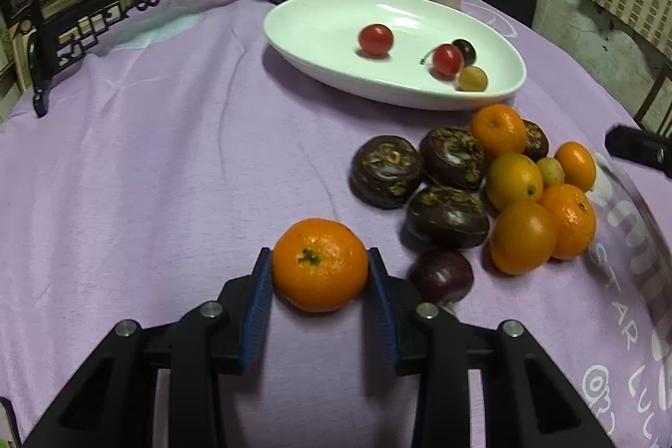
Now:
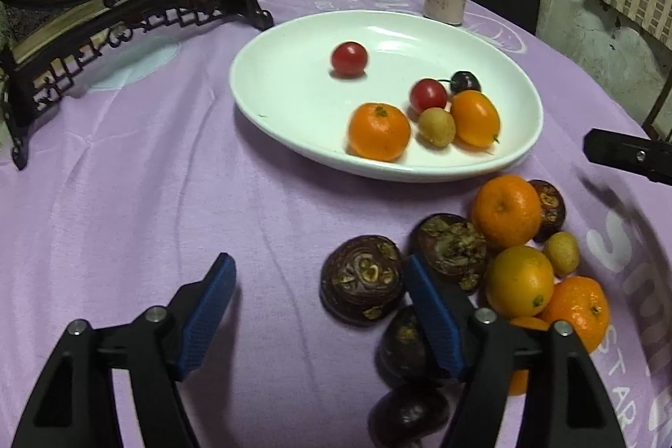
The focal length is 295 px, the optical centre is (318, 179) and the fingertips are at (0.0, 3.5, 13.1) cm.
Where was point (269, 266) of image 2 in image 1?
[304, 164]
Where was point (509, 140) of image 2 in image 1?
[497, 89]
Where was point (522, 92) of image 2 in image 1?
[509, 57]
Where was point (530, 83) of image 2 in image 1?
[517, 53]
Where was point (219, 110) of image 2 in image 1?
[249, 59]
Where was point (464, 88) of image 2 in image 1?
[462, 52]
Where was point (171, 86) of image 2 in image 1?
[198, 43]
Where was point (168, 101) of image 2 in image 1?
[198, 53]
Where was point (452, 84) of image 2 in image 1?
[450, 47]
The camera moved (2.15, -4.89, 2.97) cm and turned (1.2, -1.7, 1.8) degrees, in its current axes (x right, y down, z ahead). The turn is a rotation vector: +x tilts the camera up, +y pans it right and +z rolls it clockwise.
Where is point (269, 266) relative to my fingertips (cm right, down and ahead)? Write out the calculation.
In image 1: (304, 164)
Lens distortion: small
Corrected for the turn = (304, 164) rotated by (-1.2, 1.7, -1.8) degrees = (312, 171)
Parallax in y = 171 − 266 = -95 px
Pixels from centre = 171 − 179 = -8 px
Depth = (focal length × move down − pixels from centre × move ahead) ÷ parallax = (295 × (-4.89) − (-8) × 2.97) ÷ (-95) = (-1442.55 − (-23.76)) ÷ (-95) = -1418.79 ÷ (-95) = 14.9 cm
Right of the camera ≈ -2.6 cm
Down from the camera ≈ 4.6 cm
From the fingertips = (right, down, depth) − fingertips = (-2.6, 4.6, 14.9) − (0.0, 3.5, 13.1) = (-2.6, 1.1, 1.8) cm
Would closing now pinch that exact spot? no
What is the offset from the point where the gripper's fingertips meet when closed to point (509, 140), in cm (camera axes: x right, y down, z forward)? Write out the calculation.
In image 1: (497, 89)
Lens distortion: too large to triangulate
Depth ≈ 17.7 cm
Right of the camera ≈ 13.6 cm
Down from the camera ≈ -2.8 cm
From the fingertips = (right, down, depth) − fingertips = (13.6, -2.8, 17.7) − (0.0, 3.5, 13.1) = (13.6, -6.3, 4.6) cm
Would closing now pinch that exact spot? no
